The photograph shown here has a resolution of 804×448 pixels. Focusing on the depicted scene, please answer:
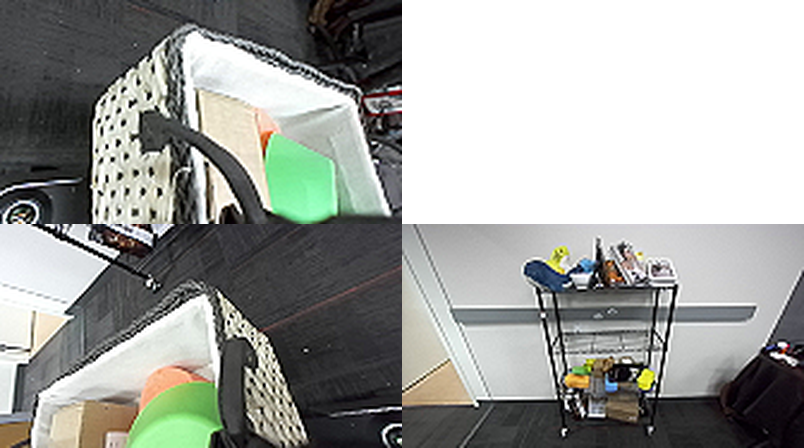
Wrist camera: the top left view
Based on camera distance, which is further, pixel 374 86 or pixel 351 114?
pixel 374 86

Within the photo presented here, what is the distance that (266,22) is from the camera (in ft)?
4.922

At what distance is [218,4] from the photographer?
1.254 meters

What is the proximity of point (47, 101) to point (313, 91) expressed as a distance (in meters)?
0.735

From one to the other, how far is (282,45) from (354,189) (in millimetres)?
1356

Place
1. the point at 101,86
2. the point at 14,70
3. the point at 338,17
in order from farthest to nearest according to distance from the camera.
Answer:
the point at 338,17 → the point at 101,86 → the point at 14,70

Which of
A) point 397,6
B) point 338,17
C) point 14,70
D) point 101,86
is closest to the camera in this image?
point 14,70

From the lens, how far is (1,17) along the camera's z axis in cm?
67.4

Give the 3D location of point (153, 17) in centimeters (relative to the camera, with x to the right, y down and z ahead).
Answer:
(-20.4, -40.9, 99.6)

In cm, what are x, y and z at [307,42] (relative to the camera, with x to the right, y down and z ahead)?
(81.9, -53.3, 178.9)

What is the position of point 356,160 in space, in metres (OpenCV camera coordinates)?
(0.260, 0.082, 0.385)

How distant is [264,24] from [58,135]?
4.280ft

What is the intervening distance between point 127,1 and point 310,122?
0.846 meters

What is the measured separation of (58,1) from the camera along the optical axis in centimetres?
77.5

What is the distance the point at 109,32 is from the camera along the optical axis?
86.7cm

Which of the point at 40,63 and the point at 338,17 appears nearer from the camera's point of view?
the point at 40,63

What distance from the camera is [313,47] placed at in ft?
5.974

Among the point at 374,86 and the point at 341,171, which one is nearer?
the point at 341,171

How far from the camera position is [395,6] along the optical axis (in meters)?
1.277

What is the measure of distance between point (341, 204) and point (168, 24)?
93.1cm

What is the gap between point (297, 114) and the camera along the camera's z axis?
17.35 inches

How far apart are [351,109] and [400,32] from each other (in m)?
1.220

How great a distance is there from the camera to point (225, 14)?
4.194 ft
